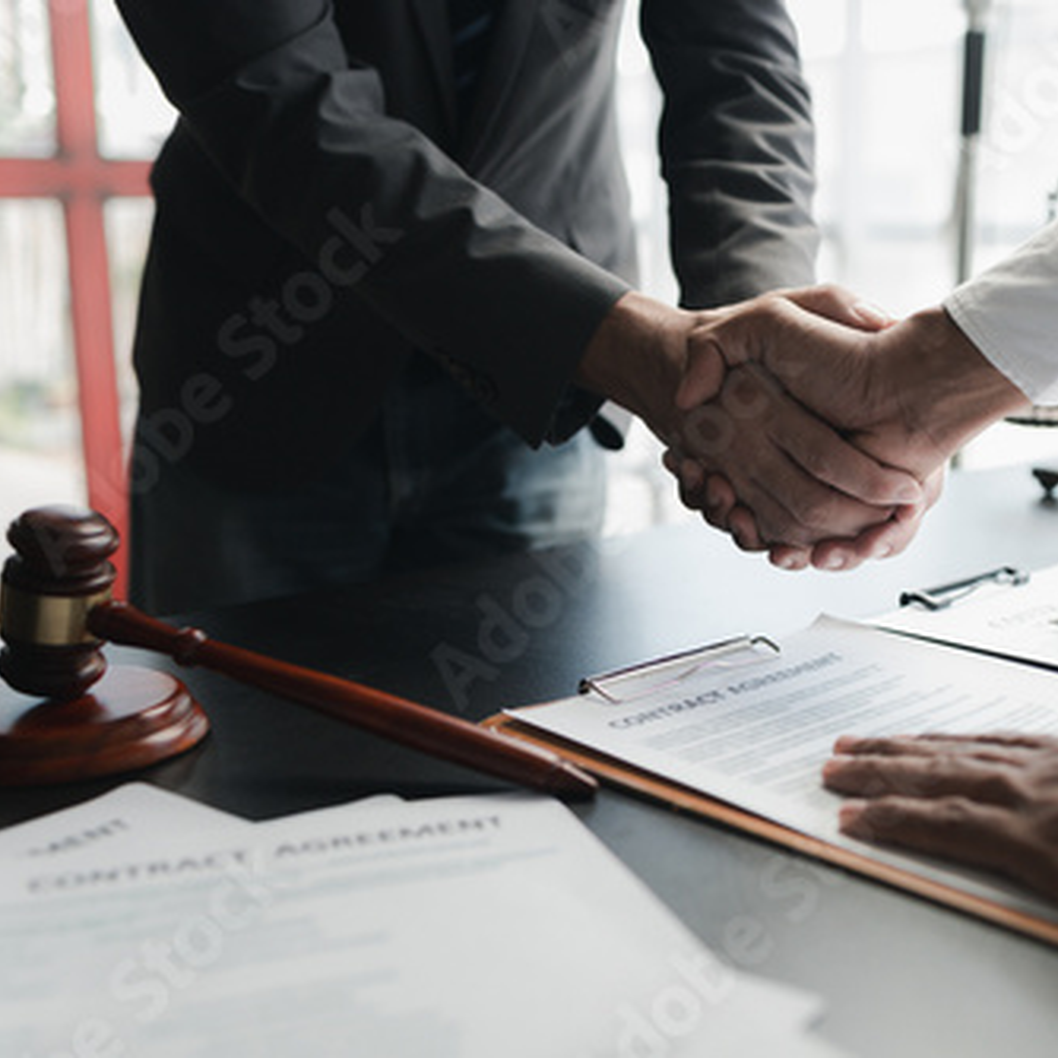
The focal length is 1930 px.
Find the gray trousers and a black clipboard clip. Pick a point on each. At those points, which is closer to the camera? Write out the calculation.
Gray trousers: at (365, 508), depth ~ 140.7 cm
Black clipboard clip: at (676, 669), depth ~ 97.1 cm
Comparison: 97.1 < 140.7
Closer: black clipboard clip
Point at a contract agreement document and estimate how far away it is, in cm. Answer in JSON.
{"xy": [825, 701], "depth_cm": 92.5}
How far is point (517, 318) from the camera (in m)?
1.16
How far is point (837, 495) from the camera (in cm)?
122.2
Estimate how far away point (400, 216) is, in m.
1.18
